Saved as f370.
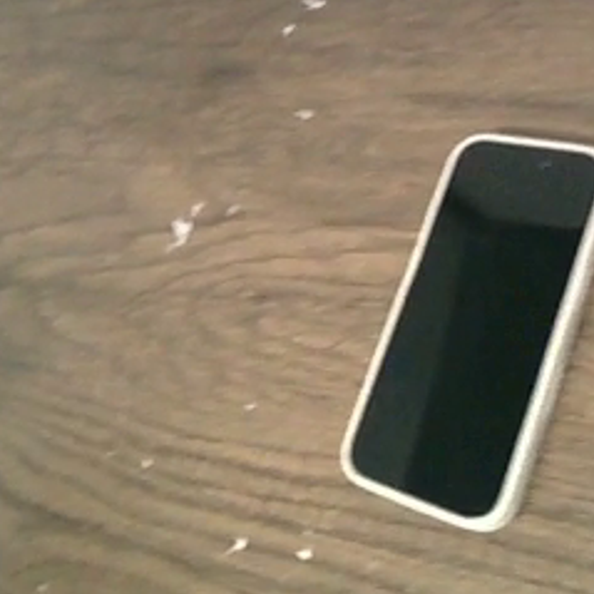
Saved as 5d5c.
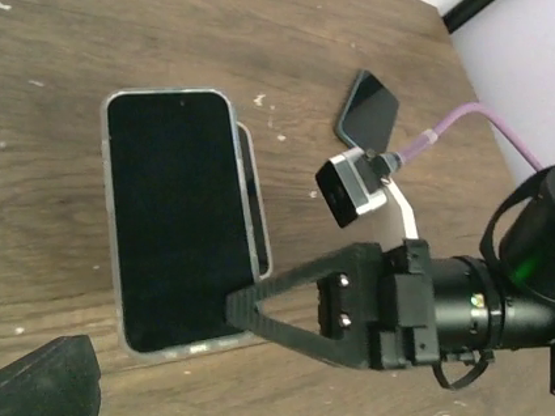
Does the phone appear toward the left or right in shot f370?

right

